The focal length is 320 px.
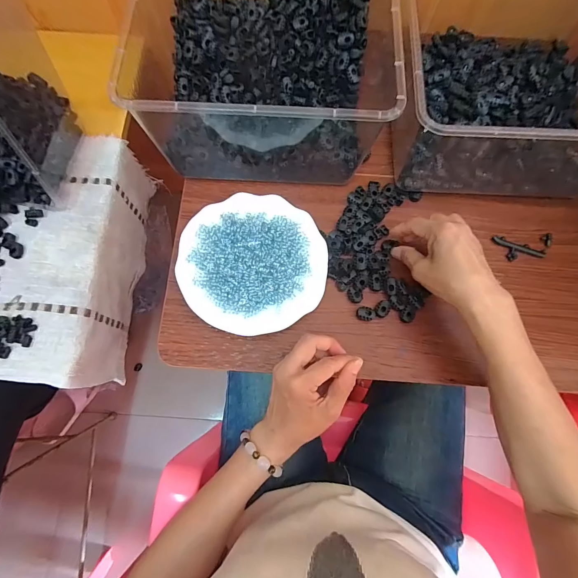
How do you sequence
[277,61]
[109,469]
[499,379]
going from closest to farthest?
[499,379] → [277,61] → [109,469]

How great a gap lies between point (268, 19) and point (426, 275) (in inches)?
15.63

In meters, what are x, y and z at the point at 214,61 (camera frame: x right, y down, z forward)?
(-0.102, -0.308, 0.441)

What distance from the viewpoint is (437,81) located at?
0.452m

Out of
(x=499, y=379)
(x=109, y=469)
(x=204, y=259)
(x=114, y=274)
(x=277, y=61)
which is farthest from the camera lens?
(x=109, y=469)

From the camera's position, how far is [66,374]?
1.299ft

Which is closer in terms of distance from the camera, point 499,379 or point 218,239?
point 499,379

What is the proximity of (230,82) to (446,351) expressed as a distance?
0.465 meters

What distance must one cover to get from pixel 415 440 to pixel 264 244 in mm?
367

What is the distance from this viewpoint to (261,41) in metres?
0.439

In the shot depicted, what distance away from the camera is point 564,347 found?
409 millimetres

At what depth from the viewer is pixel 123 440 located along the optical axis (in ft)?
2.633

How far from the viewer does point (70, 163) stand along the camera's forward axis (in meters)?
0.477

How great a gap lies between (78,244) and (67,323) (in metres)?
0.115

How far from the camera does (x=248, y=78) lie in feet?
1.473

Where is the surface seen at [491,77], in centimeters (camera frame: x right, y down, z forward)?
(25.6, -26.7, 42.0)

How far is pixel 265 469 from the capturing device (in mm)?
322

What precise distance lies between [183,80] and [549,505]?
2.081 ft

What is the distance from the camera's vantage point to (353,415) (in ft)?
1.966

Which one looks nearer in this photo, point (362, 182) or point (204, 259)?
point (204, 259)

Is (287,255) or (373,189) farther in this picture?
(373,189)

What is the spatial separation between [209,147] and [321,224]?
17.5 centimetres

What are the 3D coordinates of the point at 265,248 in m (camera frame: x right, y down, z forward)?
(-0.030, -0.051, 0.403)
